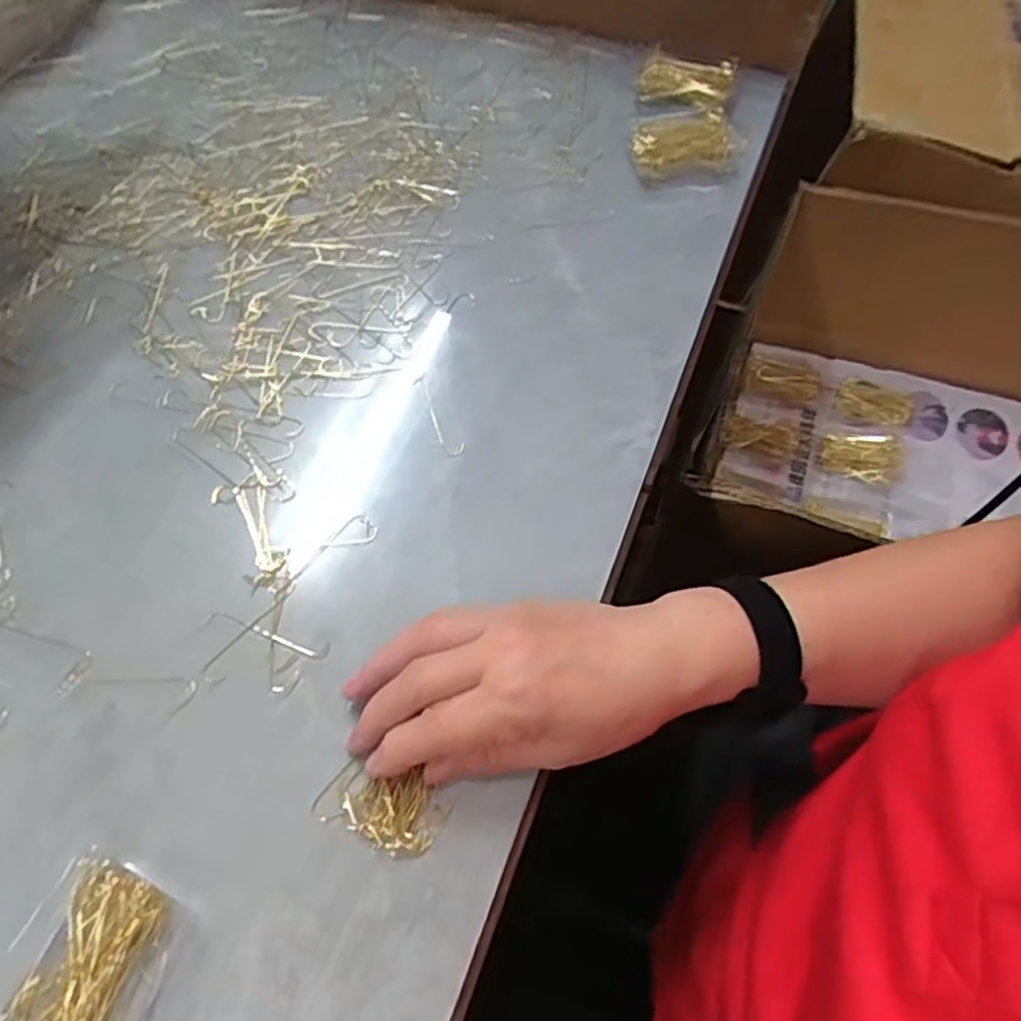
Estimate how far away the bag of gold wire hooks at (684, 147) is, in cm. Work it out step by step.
Edges: (630, 153), (737, 137)
Physical span ≈ 7.9 cm
Span in pixels = √((737 − 630)² + (153 − 137)²) = 108 px
Focal length ≈ 740 px
Distance from the camera = focal length × physical span ÷ span in pixels = 740 × 7.9 ÷ 108 = 54.1 cm
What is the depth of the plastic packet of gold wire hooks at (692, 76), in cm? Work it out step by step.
Edges: (638, 75), (732, 90)
Physical span ≈ 7.0 cm
Span in pixels = √((732 − 638)² + (90 − 75)²) = 95 px
Distance from the camera = focal length × physical span ÷ span in pixels = 740 × 7.0 ÷ 95 = 54.5 cm
